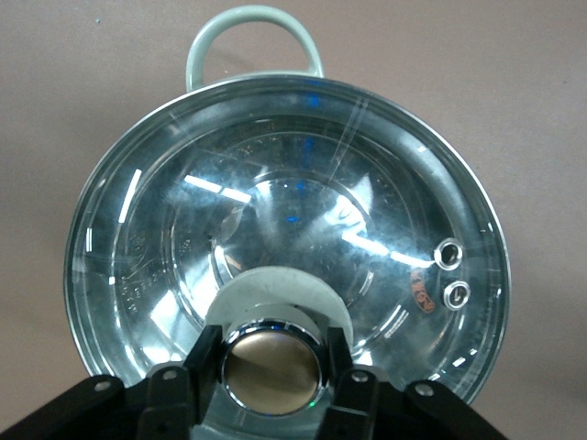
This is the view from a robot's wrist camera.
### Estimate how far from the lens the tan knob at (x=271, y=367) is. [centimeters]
approx. 13.4 cm

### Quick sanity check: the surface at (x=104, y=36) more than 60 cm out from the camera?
no

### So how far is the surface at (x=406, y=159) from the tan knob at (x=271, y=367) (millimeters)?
approx. 120 mm

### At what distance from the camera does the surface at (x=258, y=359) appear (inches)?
approx. 5.3 in

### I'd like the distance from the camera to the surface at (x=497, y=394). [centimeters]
approx. 35.1 cm

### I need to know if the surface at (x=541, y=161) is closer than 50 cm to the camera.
yes

